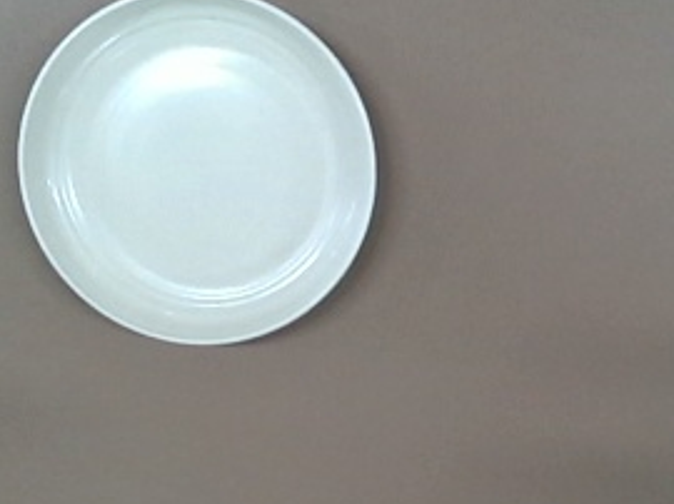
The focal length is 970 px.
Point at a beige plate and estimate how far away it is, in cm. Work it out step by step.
Pixel: (198, 163)
Endpoints: (18, 165), (375, 165)
Size in pixels = 375 - 18 = 357 px
Actual size ~ 20.0 cm
Depth = focal length * actual size / size in pixels = 970 * 20.0 / 357 = 54.3 cm
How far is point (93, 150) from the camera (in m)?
0.55
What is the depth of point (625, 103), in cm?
55.0
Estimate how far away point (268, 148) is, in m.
0.55
